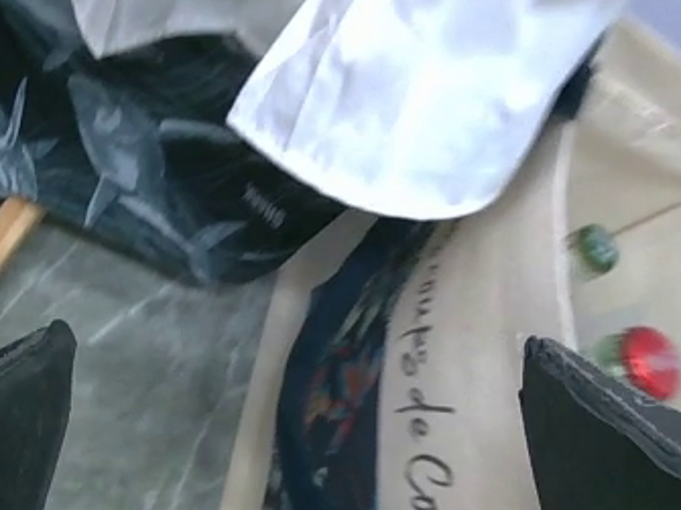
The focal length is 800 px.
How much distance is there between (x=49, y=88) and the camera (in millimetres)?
388

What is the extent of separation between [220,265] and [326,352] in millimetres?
67

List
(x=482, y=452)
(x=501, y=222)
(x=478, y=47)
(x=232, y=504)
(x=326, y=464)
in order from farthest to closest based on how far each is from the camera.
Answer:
(x=232, y=504), (x=326, y=464), (x=501, y=222), (x=482, y=452), (x=478, y=47)

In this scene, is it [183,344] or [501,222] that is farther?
[183,344]

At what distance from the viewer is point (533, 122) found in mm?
249

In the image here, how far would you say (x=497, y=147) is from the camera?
0.248 m

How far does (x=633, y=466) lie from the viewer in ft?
0.305

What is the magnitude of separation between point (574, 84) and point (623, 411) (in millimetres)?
213

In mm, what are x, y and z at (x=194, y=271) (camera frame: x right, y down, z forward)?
(-74, 8, 399)

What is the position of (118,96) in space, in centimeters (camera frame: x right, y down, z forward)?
(-10.9, -7.8, 39.0)

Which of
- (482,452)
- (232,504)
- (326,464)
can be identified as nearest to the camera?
(482,452)

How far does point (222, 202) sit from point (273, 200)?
0.030 meters

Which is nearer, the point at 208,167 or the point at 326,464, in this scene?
the point at 326,464

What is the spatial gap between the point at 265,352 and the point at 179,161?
0.141 meters

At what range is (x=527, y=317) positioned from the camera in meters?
0.255

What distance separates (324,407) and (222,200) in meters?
0.110

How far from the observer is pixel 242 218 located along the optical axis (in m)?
0.382

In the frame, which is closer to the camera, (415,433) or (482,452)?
(482,452)

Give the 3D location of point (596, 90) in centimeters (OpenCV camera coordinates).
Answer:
(11.7, -7.5, 36.6)

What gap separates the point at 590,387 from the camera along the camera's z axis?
0.114m

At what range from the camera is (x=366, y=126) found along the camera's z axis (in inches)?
9.30

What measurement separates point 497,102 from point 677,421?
0.149 meters

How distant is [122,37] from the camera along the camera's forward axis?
30.2 centimetres
